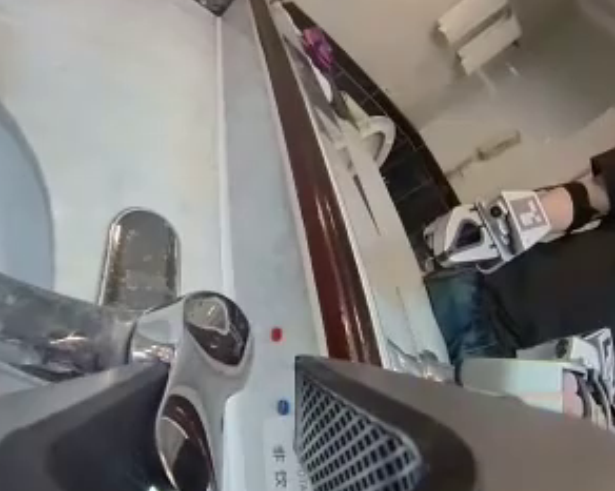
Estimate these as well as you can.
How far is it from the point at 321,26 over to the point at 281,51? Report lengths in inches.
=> 42 in
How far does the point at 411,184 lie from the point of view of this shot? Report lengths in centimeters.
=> 179 cm
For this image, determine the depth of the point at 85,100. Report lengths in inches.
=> 10 in
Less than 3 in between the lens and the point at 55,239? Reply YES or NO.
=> NO
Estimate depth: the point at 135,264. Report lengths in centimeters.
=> 23 cm
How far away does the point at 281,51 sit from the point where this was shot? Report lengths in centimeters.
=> 37 cm
